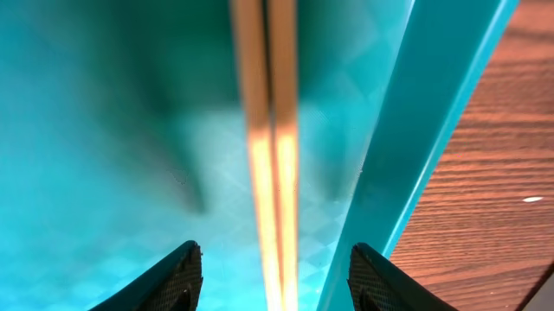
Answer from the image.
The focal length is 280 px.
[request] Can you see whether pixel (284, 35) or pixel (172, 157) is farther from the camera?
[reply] pixel (172, 157)
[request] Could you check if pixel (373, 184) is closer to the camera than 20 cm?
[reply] Yes
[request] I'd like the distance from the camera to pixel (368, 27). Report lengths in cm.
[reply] 7.3
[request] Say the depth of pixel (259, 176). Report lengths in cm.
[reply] 9.5
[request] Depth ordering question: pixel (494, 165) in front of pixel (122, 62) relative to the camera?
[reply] No
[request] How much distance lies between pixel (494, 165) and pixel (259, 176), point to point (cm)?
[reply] 9.2
